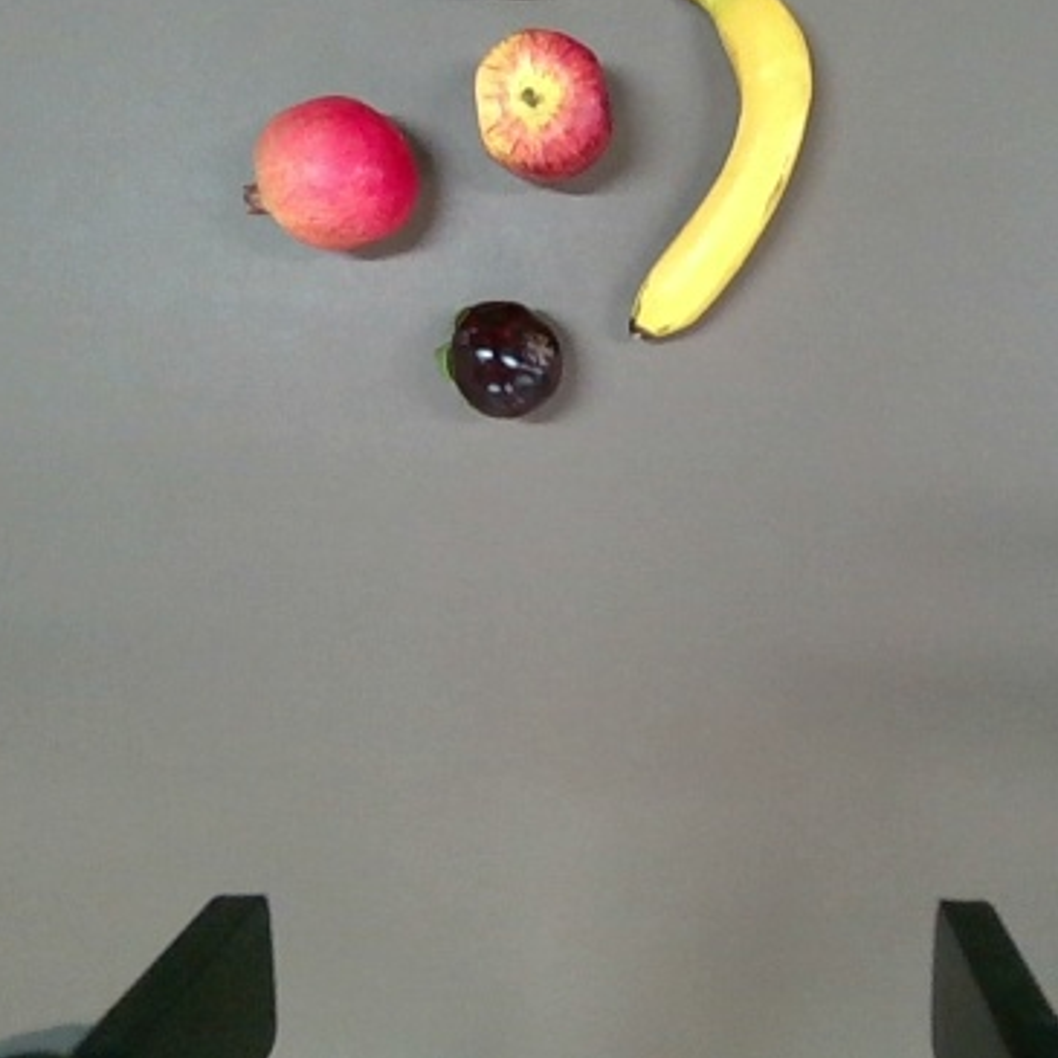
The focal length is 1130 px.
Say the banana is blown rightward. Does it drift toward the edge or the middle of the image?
The edge
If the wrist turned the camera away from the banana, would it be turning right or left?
Left
